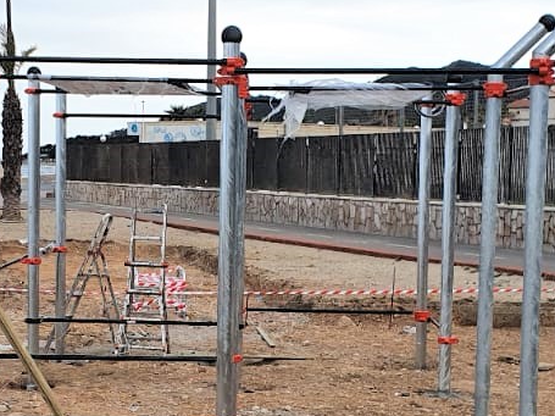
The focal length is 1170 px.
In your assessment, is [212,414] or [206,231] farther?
[206,231]

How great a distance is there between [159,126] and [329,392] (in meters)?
54.0

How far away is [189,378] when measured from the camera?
11068 mm

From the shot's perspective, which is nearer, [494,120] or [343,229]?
[494,120]

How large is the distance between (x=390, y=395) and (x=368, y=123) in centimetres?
3817

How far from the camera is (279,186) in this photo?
3359cm

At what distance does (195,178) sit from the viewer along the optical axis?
3885cm

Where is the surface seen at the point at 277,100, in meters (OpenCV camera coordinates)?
(-0.01, -0.86, 9.44)

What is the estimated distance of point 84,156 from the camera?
53.0 m

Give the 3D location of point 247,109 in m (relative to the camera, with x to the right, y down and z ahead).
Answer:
(-0.21, -0.66, 7.87)

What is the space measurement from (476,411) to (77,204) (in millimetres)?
39390

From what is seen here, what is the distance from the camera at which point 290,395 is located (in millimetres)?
10251

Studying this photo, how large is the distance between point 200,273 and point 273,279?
367 centimetres

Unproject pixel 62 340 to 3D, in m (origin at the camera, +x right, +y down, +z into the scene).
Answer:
(-2.08, 1.29, 11.15)

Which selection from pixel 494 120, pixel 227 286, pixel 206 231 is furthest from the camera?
pixel 206 231

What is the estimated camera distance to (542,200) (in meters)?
6.79

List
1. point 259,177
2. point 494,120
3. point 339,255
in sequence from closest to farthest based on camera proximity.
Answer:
point 494,120 → point 339,255 → point 259,177

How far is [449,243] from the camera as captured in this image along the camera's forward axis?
9.82m

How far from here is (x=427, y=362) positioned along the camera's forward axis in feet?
39.5

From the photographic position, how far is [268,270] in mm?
19586

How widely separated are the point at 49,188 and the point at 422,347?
45078 mm

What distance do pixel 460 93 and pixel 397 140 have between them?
720 inches

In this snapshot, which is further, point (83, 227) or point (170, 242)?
point (83, 227)
